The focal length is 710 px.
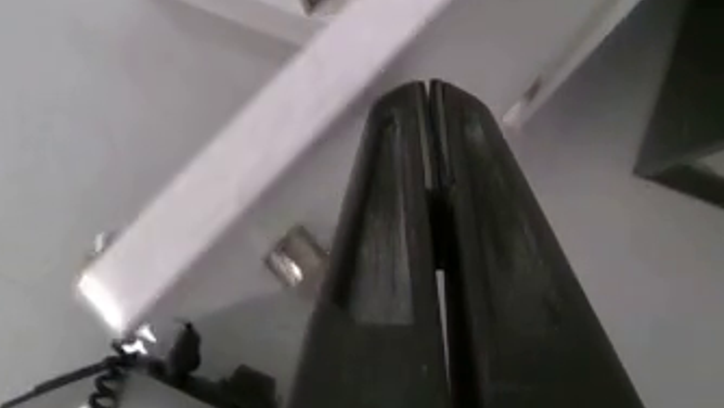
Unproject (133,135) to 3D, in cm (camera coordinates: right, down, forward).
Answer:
(-33.0, -10.0, 102.3)

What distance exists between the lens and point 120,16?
1016 millimetres

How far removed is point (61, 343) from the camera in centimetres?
103.6

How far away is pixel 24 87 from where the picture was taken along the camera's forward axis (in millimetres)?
1042

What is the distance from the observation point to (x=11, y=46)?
1.04 metres

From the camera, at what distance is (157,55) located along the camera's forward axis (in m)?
1.01

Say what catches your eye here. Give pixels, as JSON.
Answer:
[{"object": "open door", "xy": [404, 61]}]

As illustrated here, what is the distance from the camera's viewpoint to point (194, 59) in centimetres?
100.9

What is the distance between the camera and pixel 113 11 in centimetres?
101.6

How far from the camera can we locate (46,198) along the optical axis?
1030mm
